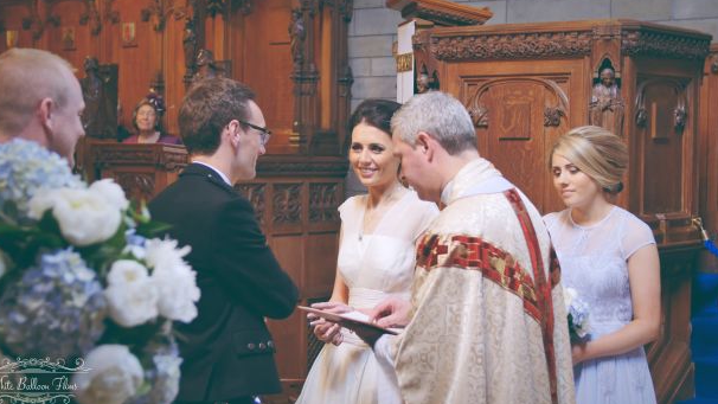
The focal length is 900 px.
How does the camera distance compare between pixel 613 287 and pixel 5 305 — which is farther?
pixel 613 287

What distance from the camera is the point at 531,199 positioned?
4406 mm

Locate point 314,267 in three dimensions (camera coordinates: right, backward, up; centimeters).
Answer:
(-32, -647, -47)

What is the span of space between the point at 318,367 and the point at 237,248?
1066 mm

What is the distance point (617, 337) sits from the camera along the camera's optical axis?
3107 mm

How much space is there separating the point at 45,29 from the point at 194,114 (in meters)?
7.22

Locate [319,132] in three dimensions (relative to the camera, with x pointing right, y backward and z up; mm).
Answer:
(-316, -7145, 556)

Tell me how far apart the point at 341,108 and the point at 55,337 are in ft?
20.0

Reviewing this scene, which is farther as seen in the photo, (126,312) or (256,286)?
(256,286)

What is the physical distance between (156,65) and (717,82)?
483cm

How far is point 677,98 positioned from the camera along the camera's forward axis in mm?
4596

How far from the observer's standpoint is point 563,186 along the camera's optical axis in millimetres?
3271

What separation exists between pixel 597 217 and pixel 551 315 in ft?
3.16

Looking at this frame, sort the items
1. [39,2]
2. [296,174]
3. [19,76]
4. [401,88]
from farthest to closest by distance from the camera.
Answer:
[39,2] → [296,174] → [401,88] → [19,76]

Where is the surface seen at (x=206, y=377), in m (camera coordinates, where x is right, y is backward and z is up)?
(-0.39, -2.30, -0.45)

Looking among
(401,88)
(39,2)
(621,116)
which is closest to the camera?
(621,116)

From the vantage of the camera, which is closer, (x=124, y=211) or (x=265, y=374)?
(x=124, y=211)

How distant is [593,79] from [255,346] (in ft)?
8.31

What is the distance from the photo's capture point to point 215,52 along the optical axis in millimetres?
7814

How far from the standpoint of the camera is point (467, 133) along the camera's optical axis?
96.4 inches

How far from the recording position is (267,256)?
2361 millimetres

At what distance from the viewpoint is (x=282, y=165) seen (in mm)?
6237

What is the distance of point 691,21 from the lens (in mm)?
6030
